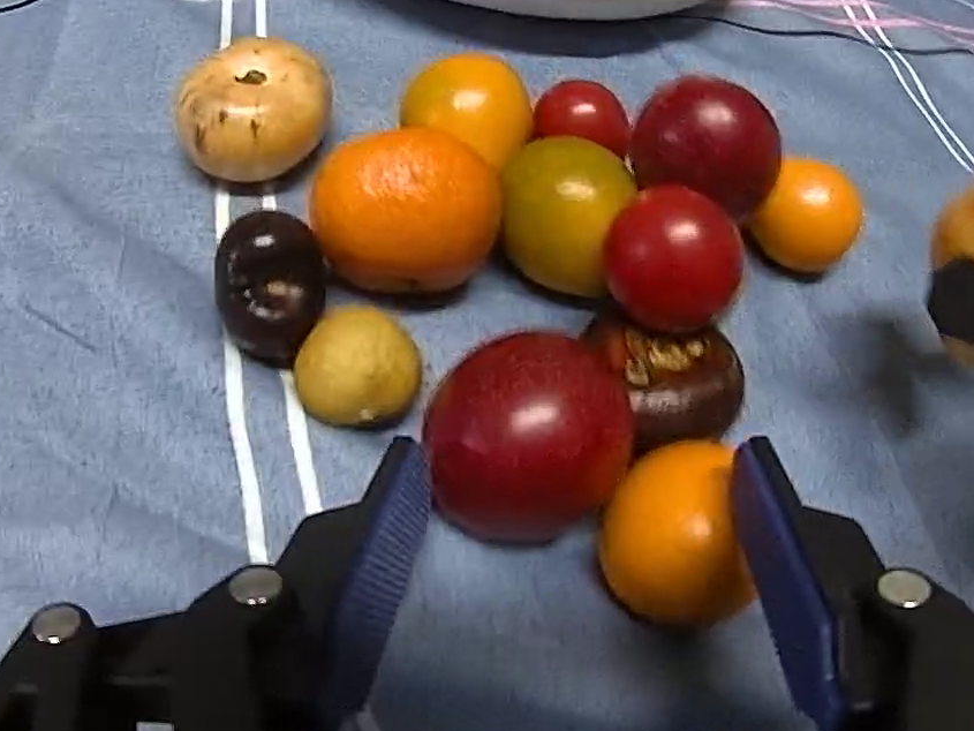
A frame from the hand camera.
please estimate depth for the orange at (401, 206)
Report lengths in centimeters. Approx. 15.0 cm
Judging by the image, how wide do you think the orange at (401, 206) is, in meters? Approx. 0.044 m
